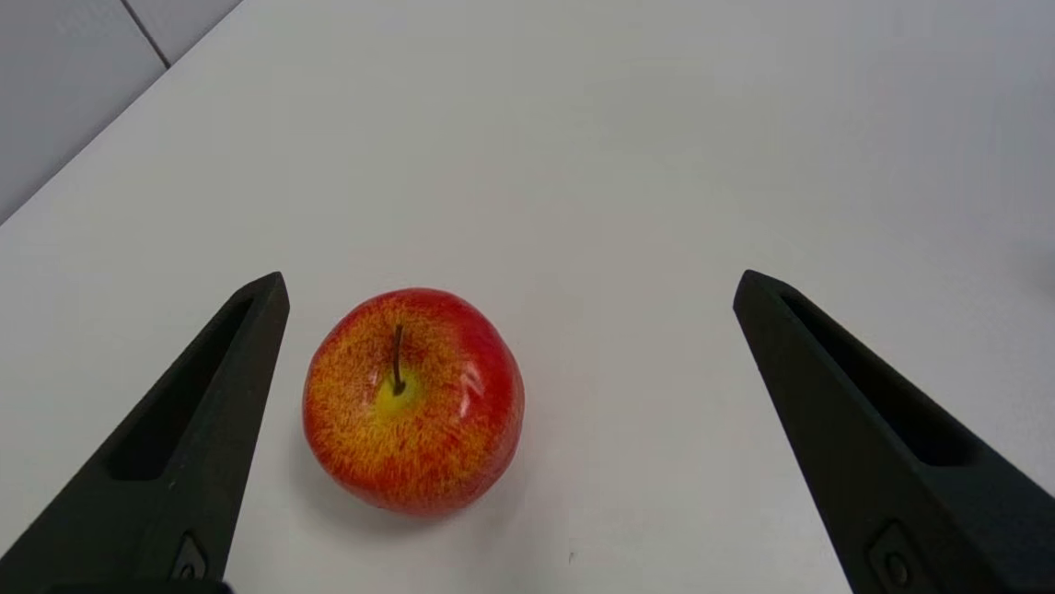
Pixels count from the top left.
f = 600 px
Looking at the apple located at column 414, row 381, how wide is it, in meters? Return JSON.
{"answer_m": 0.08}
